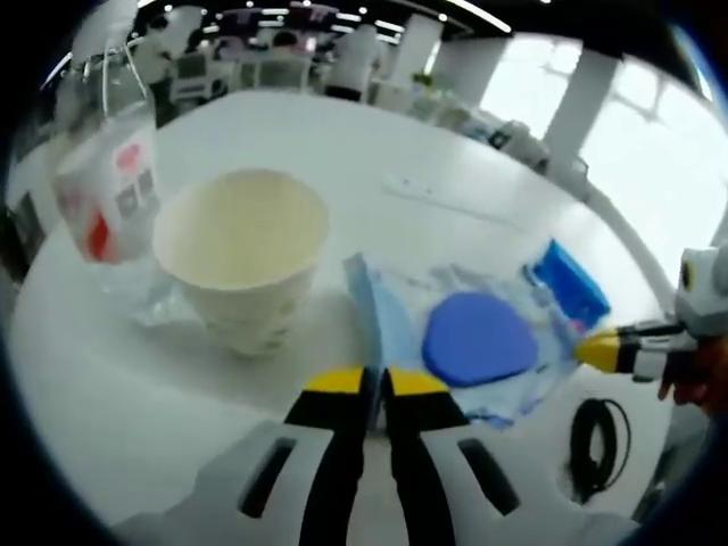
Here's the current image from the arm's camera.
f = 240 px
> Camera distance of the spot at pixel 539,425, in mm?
129 millimeters or so.
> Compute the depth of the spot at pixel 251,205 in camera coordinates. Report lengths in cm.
Looks like 10.3 centimeters.
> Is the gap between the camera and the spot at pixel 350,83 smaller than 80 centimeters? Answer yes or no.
no
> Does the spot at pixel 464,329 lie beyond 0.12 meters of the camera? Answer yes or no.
yes
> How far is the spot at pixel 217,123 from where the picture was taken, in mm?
337 millimeters or so.
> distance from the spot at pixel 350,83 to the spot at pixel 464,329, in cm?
~241.2 centimeters
